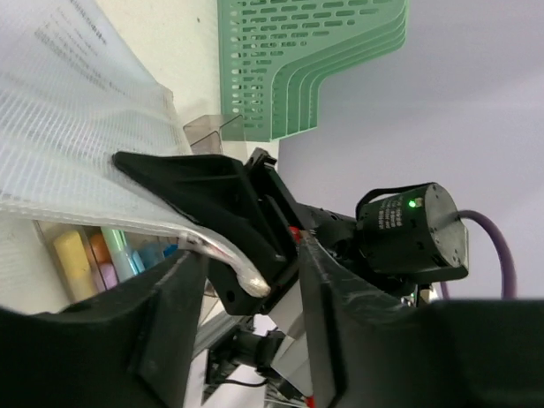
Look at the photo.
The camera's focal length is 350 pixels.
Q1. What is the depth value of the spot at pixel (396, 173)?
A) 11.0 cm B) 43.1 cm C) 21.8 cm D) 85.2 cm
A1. D

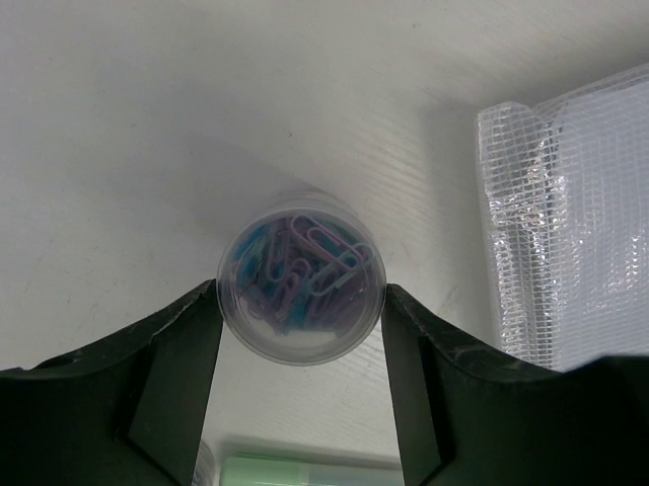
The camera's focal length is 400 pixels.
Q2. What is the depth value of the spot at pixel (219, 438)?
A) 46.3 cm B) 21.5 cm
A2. B

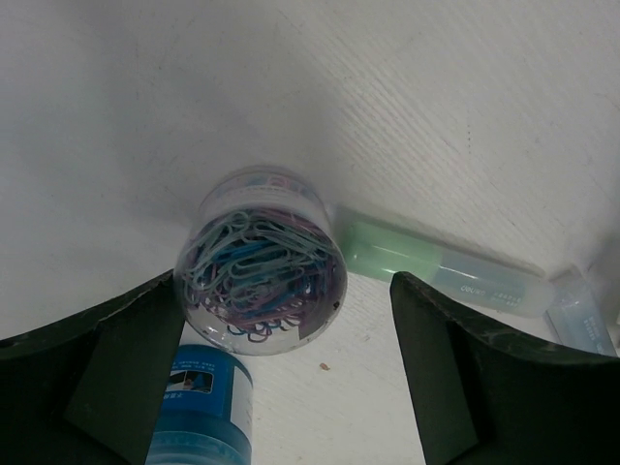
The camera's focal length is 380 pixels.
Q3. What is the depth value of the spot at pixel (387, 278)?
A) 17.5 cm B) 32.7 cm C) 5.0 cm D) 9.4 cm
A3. A

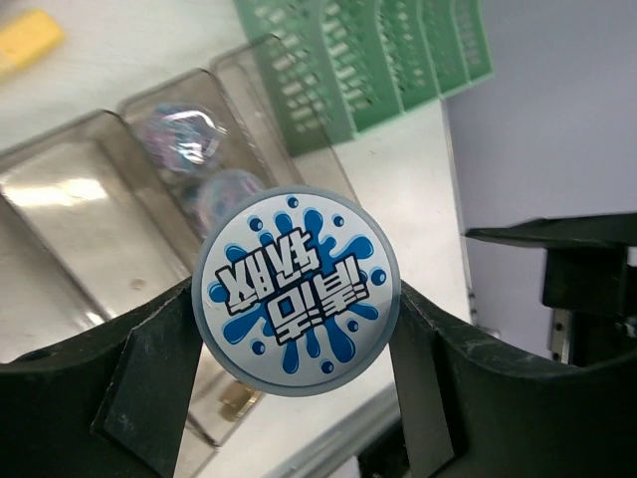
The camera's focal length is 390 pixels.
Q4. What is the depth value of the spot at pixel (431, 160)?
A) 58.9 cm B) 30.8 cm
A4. A

